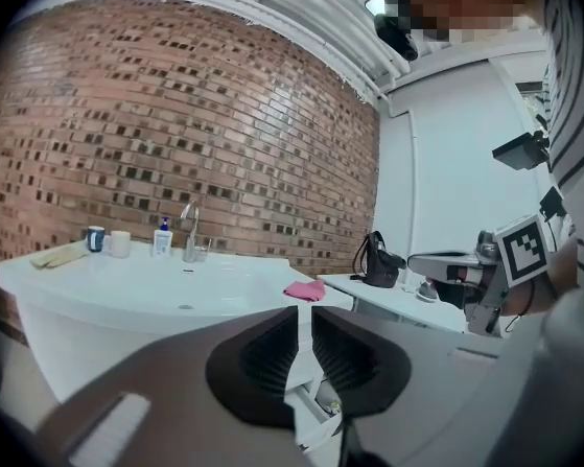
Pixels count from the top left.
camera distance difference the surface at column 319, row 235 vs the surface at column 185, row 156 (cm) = 43.6
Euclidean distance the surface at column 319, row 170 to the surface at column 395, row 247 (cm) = 89.9
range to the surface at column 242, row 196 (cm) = 78.7
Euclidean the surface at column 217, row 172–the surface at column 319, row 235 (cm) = 72.3
